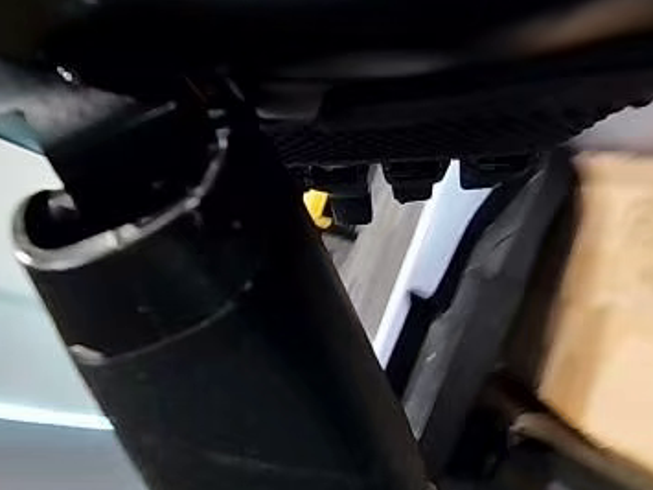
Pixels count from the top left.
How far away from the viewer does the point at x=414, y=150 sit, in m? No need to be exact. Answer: The camera is 0.08 metres from the point at x=414, y=150.
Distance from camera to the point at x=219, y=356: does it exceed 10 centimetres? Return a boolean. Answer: false
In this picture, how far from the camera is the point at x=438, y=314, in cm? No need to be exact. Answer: Around 49 centimetres.
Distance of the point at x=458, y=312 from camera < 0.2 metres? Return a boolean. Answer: false
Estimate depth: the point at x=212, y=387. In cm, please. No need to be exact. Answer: It's roughly 7 centimetres from the lens.
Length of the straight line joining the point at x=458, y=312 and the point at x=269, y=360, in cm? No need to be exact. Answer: Roughly 41 centimetres.
